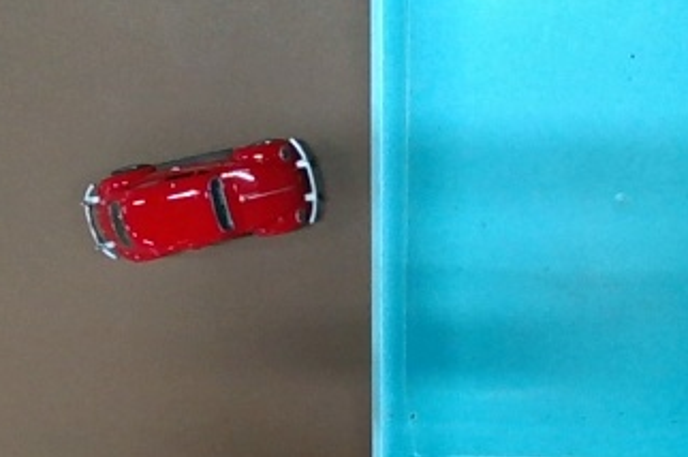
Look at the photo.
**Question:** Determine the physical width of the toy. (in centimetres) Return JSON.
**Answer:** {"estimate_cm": 4}

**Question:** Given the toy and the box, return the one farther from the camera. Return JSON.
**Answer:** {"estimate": "toy"}

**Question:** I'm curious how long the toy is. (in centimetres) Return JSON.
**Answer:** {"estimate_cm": 11}

